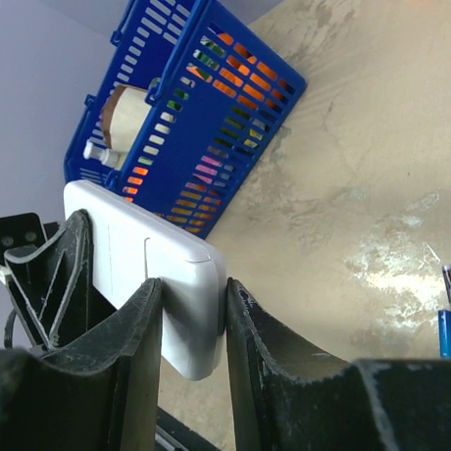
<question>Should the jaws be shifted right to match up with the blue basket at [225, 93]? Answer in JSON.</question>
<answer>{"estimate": true}</answer>
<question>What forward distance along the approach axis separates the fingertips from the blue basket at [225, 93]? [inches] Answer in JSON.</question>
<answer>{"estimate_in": 14.8}</answer>
